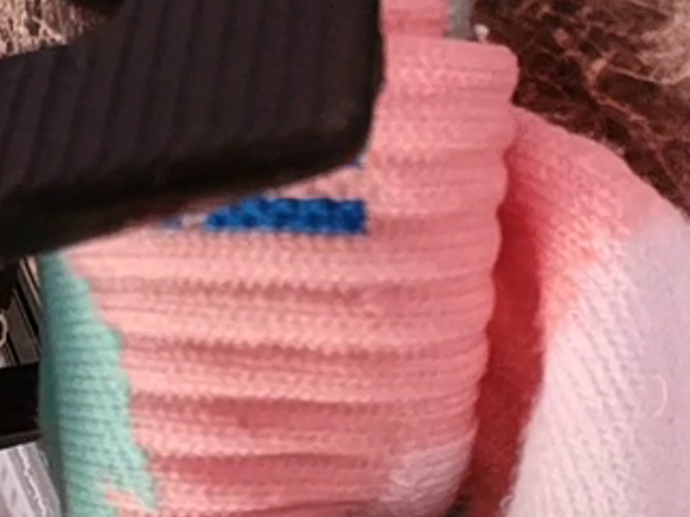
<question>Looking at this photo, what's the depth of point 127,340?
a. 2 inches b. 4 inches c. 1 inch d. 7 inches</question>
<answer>a</answer>
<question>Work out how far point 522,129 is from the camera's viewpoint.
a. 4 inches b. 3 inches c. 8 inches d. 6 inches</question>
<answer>b</answer>
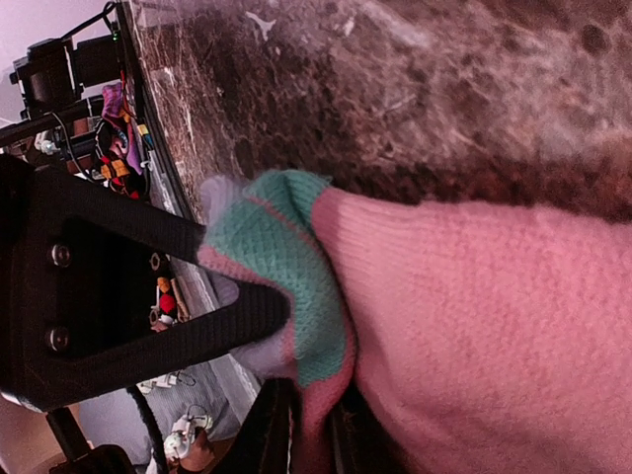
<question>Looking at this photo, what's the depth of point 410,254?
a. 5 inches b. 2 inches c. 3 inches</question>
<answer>b</answer>
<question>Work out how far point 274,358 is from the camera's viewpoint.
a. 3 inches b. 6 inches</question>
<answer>a</answer>
